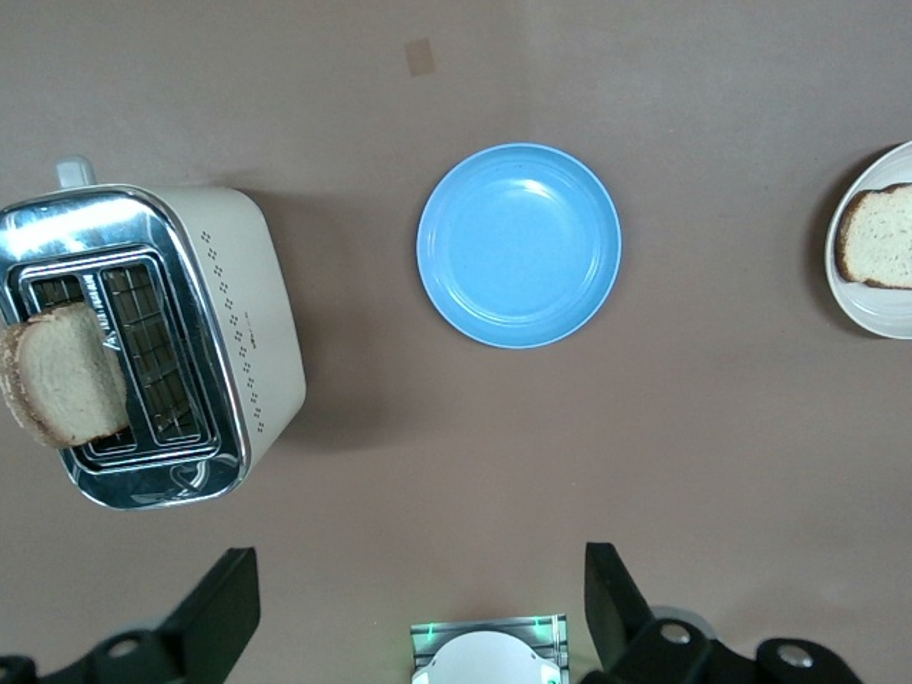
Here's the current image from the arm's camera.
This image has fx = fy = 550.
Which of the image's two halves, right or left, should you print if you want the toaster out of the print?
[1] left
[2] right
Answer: [2] right
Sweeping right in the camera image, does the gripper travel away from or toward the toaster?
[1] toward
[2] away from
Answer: [2] away from
